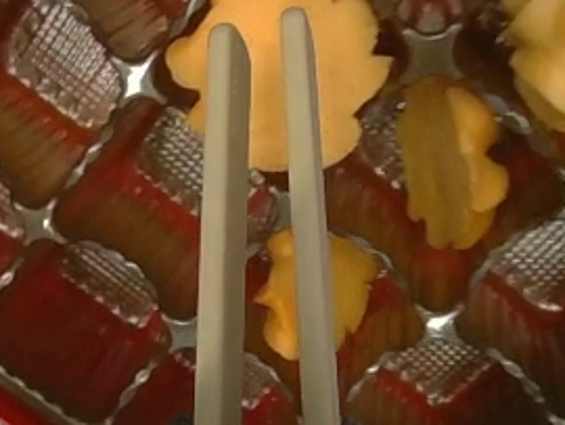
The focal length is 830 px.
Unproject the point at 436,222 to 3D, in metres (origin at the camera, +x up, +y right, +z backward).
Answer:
(-0.003, 0.037, -0.200)

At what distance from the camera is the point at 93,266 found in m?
0.24

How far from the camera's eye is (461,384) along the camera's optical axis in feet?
0.69

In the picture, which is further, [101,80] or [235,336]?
[101,80]

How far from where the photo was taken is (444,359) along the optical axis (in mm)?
212

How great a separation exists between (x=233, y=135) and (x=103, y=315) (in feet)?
0.41

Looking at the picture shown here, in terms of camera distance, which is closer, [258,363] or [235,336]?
[235,336]

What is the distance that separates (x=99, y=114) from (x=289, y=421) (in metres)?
0.10

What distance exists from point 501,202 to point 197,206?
0.09 metres

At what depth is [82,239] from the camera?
0.651 ft

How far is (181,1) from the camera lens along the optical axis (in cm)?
21.2

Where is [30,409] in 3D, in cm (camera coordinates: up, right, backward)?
(-5.1, -6.5, -20.8)

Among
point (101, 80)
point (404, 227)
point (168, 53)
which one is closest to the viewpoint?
point (168, 53)

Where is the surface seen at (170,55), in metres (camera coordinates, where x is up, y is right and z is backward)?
(0.032, -0.023, -0.178)

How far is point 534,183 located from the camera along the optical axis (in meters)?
0.18

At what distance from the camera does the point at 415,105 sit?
0.651 ft

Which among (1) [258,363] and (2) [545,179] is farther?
(1) [258,363]

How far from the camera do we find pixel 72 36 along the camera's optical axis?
223 mm

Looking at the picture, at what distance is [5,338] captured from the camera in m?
0.21

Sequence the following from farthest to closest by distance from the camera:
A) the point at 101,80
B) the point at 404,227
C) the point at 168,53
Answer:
the point at 101,80, the point at 404,227, the point at 168,53

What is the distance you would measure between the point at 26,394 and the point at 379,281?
9.8cm

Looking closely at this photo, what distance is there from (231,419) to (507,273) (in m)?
0.12

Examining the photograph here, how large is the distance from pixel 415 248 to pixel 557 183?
3.8 centimetres
